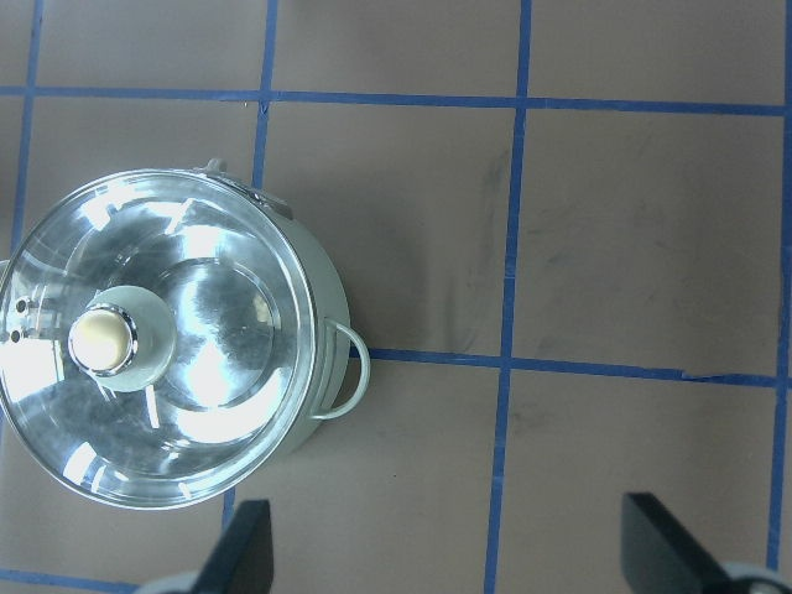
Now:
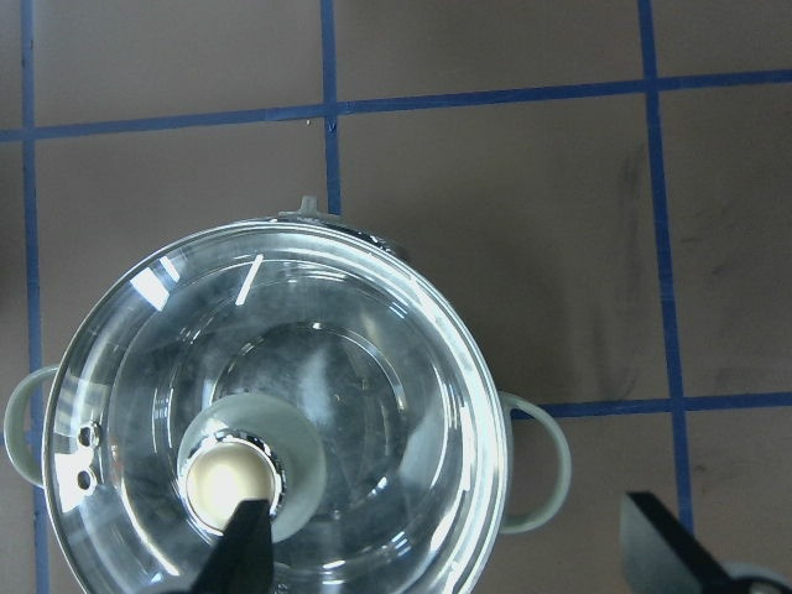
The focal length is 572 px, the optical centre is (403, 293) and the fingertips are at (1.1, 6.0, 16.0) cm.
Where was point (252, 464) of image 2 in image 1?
[118, 329]
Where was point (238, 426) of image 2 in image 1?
[119, 303]
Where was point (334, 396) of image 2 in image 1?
[227, 317]
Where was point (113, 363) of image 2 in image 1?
[53, 262]
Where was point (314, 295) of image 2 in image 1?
[220, 237]
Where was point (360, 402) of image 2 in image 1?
[246, 324]
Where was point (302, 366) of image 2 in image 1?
[206, 292]
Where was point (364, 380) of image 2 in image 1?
[252, 307]
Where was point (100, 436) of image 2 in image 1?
[31, 308]
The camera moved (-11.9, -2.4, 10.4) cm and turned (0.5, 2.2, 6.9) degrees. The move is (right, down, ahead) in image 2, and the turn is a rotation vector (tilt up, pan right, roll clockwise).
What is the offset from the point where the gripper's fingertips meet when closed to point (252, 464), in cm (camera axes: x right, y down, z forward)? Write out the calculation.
In image 1: (118, 329)
Lens distortion: small
With the camera's turn undone = (118, 329) rotated by (-0.5, -2.2, -6.9) degrees = (97, 371)
Shift in x = 97 - 252 = -155 px
Pixels from centre = 97 - 403 = -306 px
Depth = (focal length * move right - pixels from centre * move ahead) / shift = (572 * (-11.9) - (-306) * 10.4) / (-155) = (-6806.8 - (-3182.4)) / (-155) = -3624.4 / (-155) = 23.4 cm
Right of the camera = (x - centre x) * depth / focal length = (252 - 403) * 23.4 / 572 = -6.2 cm
Down from the camera = (y - centre y) * depth / focal length = (464 - 293) * 23.4 / 572 = 7.0 cm
From the fingertips = (right, down, depth) - fingertips = (-6.2, 7.0, 23.4) - (1.1, 6.0, 16.0) = (-7.3, 1.0, 7.4) cm
Between the fingers? no
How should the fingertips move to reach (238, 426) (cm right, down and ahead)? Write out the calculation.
In image 1: (119, 303)
Lens distortion: small
With the camera's turn undone = (119, 303) rotated by (-0.5, -2.2, -6.9) degrees = (95, 344)
Shift in x = 95 - 238 = -143 px
Pixels from centre = 95 - 403 = -308 px
Depth = (focal length * move right - pixels from centre * move ahead) / shift = (572 * (-11.9) - (-308) * 10.4) / (-143) = (-6806.8 - (-3203.2)) / (-143) = -3603.6 / (-143) = 25.2 cm
Right of the camera = (x - centre x) * depth / focal length = (238 - 403) * 25.2 / 572 = -7.3 cm
Down from the camera = (y - centre y) * depth / focal length = (426 - 293) * 25.2 / 572 = 5.9 cm
From the fingertips = (right, down, depth) - fingertips = (-7.3, 5.9, 25.2) - (1.1, 6.0, 16.0) = (-8.4, -0.1, 9.2) cm
Between the fingers? no
